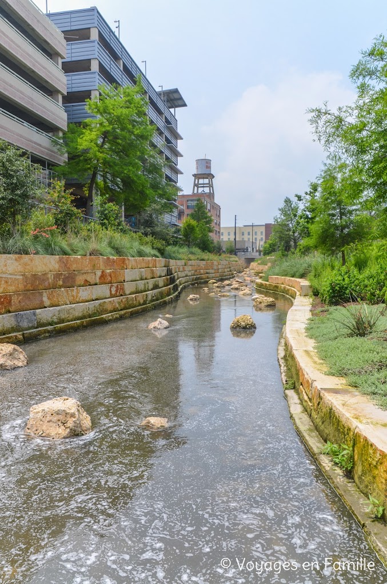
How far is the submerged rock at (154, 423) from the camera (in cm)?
359.8
